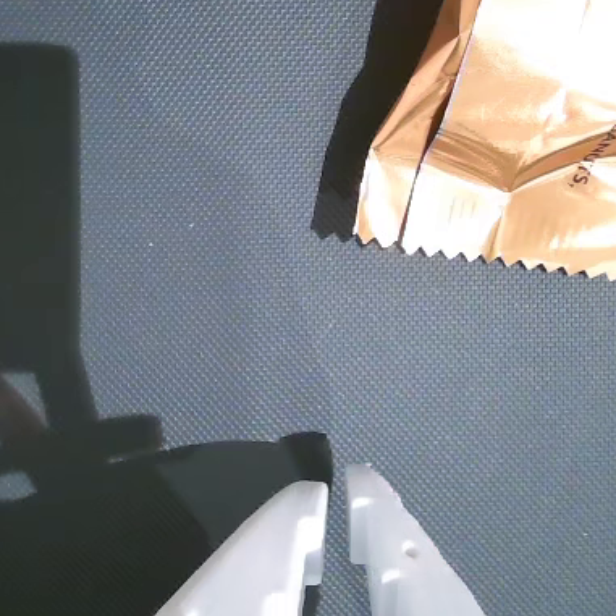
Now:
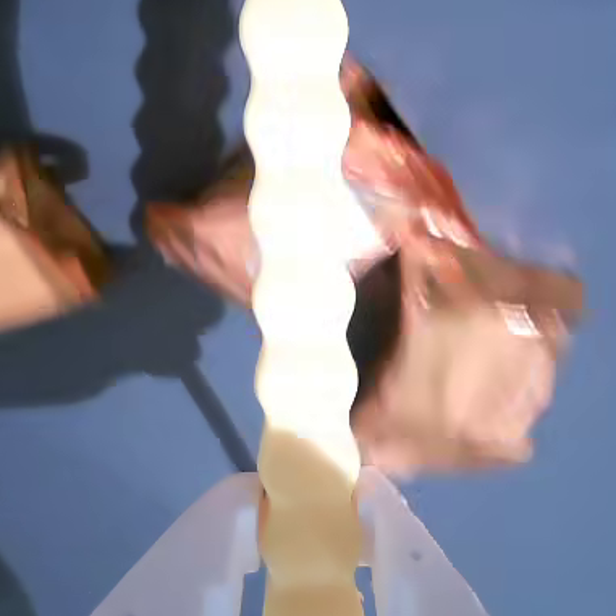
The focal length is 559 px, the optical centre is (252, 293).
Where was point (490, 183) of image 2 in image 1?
out of view
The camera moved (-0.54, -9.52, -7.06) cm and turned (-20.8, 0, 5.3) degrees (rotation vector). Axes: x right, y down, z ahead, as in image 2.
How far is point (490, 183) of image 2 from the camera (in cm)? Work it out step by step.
In image 1: out of view, so can't triangulate
Estimated depth ≈ 11.8 cm
